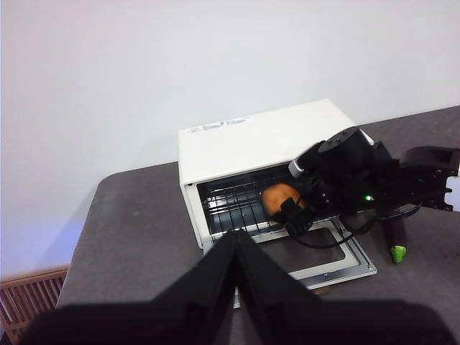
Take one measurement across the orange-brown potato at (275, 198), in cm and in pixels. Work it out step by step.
True span ≈ 6.6 cm
Edges: (263, 205), (294, 188)
Span in pixels = √((294 - 263)² + (205 - 188)²) = 35 px
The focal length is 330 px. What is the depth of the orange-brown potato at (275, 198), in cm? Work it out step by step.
Depth = focal length · true span / span in pixels = 330 · 6.6 / 35 = 62.2 cm
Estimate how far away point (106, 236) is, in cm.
78.6
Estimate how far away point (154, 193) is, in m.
0.901
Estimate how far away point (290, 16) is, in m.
0.819
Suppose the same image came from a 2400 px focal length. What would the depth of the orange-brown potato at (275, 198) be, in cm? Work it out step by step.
Depth = focal length · true span / span in pixels = 2400 · 6.6 / 35 = 452.6 cm
